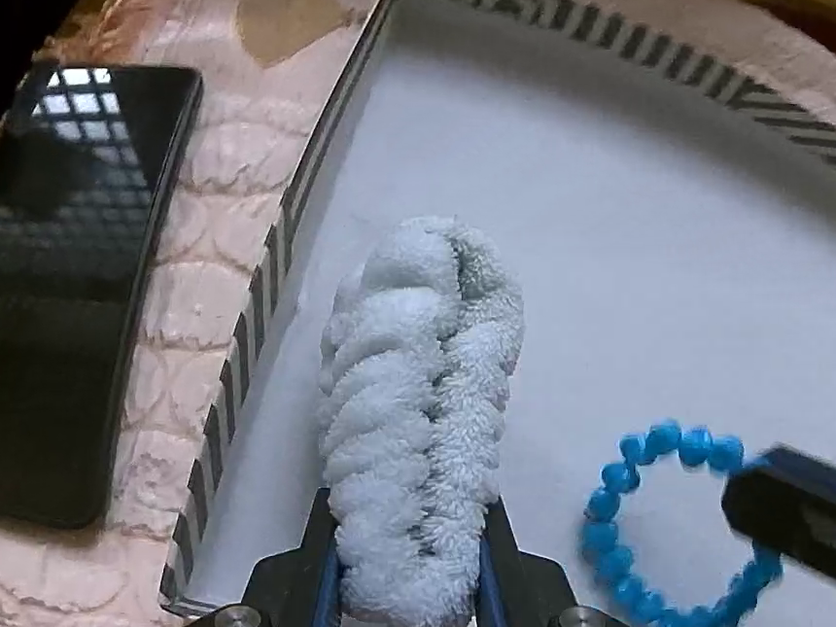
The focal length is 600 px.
the fluffy scrunchie width (real) - 3.5 cm.
